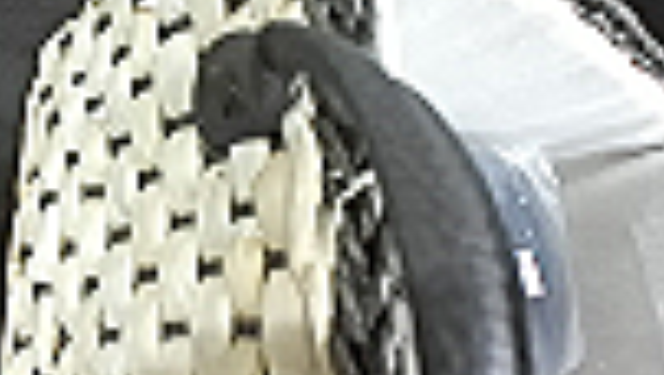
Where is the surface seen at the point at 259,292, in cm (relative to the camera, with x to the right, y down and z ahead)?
(-1.7, 2.4, 13.3)

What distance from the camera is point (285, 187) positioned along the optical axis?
130mm

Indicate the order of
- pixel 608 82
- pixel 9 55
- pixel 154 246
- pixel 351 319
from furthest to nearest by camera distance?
pixel 9 55 → pixel 608 82 → pixel 154 246 → pixel 351 319

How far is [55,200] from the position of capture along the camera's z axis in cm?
20.1

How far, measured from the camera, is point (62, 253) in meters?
0.196

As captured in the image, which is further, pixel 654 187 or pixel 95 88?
pixel 654 187

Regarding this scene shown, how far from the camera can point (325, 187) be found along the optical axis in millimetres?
126

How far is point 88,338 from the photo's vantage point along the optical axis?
17.9cm

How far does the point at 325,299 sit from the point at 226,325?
0.031m

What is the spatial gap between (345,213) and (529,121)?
0.261m

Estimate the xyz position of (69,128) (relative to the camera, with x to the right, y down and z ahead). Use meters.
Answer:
(-0.095, -0.021, 0.203)

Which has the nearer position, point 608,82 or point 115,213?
point 115,213

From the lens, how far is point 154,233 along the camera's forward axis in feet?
0.555

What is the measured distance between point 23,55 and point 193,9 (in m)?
0.609

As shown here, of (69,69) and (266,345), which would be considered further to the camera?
(69,69)

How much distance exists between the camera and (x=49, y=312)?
0.196m

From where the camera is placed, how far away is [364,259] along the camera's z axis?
12.4cm

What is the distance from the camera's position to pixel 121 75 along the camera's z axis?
0.192 m

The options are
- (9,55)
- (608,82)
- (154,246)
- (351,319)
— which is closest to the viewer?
(351,319)

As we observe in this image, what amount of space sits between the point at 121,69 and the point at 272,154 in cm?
8.7

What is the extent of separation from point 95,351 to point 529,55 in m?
0.234

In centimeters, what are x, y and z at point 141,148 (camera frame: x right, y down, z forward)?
(-6.0, -1.2, 18.0)

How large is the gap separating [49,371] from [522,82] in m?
0.259
